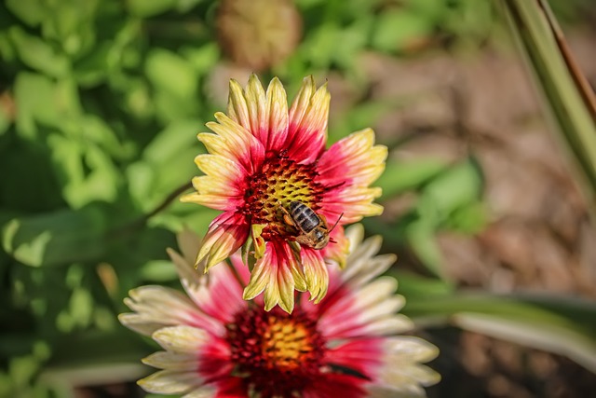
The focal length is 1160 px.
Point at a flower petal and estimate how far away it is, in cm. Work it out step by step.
Location: (163, 310)
Opposite edges: (124, 302), (222, 325)
Span in pixels = sqrt((222 - 124)^2 + (325 - 302)^2) = 101 px
Physical span: about 2.4 cm
Depth = focal length * physical span / span in pixels = 1160 * 2.4 / 101 = 27.6 cm
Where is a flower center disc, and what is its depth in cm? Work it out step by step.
Location: (280, 193)
Opposite edges: (252, 223), (307, 164)
Span in pixels = sqrt((307 - 252)^2 + (223 - 164)^2) = 81 px
Physical span: about 1.9 cm
Depth = focal length * physical span / span in pixels = 1160 * 1.9 / 81 = 27.2 cm
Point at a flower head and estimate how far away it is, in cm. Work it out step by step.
Location: (279, 179)
Opposite edges: (279, 82), (283, 308)
Span in pixels = sqrt((283 - 279)^2 + (308 - 82)^2) = 226 px
Physical span: about 5.1 cm
Depth = focal length * physical span / span in pixels = 1160 * 5.1 / 226 = 26.2 cm
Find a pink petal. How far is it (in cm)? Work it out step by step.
Location: (308, 123)
Opposite edges: (302, 162), (312, 77)
Span in pixels = sqrt((312 - 302)^2 + (162 - 77)^2) = 86 px
Physical span: about 1.9 cm
Depth = focal length * physical span / span in pixels = 1160 * 1.9 / 86 = 25.6 cm
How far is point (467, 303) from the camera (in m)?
0.353
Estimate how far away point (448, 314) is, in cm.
34.3
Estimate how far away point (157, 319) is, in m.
0.278
